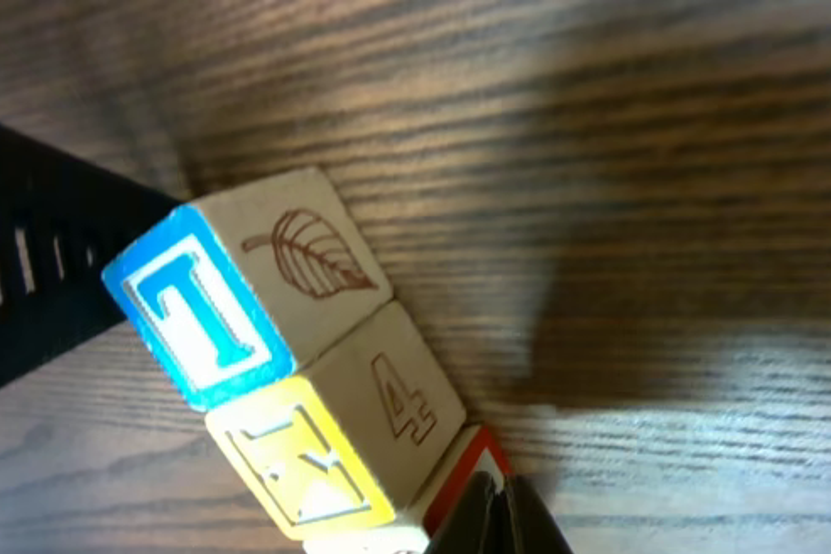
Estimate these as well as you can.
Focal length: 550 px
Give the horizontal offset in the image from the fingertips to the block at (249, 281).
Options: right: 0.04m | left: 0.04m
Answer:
left: 0.04m
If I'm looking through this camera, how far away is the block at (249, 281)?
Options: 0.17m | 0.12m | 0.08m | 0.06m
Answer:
0.08m
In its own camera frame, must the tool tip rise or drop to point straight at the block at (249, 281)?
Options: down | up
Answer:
up
